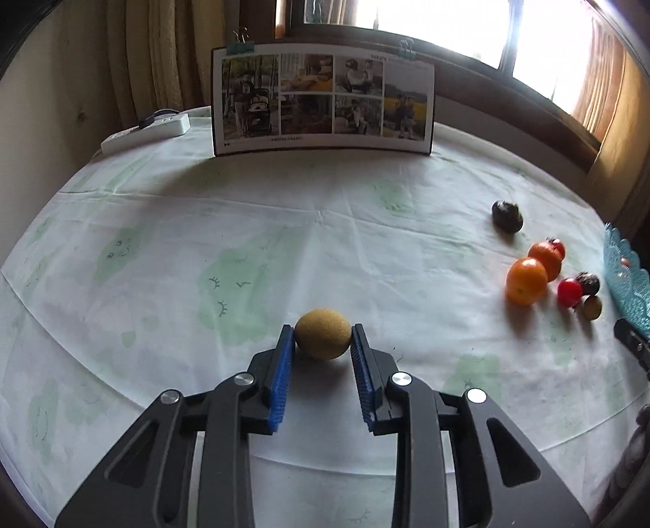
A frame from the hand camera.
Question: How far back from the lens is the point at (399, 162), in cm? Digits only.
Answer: 28.1

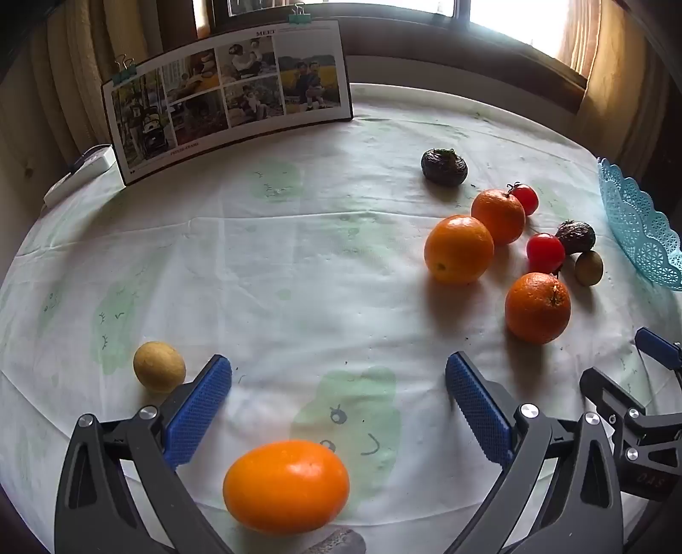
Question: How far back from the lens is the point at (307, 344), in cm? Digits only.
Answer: 12.0

